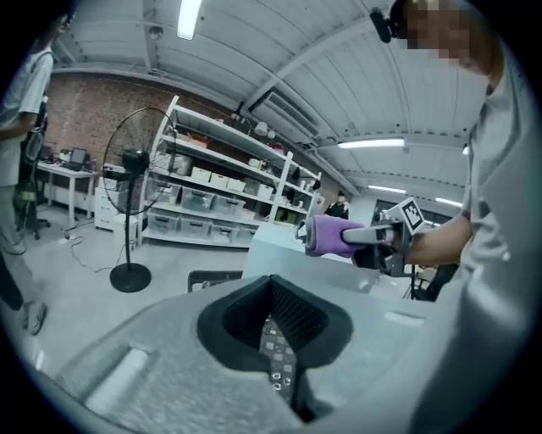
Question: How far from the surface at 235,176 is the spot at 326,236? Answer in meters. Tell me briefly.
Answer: Around 2.38 m.

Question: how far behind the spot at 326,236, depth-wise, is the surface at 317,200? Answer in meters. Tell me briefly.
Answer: My estimate is 2.76 m.

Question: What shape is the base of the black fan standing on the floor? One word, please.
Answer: Round

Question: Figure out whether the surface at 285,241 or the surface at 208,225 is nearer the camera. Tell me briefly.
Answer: Should be the surface at 285,241.

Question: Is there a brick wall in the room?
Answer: Yes, behind the shelves.

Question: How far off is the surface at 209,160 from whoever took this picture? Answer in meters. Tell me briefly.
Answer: Close to 1.99 m.

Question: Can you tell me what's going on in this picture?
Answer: In a workshop-like room with storage shelves and a standing fan, a person on the right holds a gripper device with something purple at its end above a light-coloured surface.

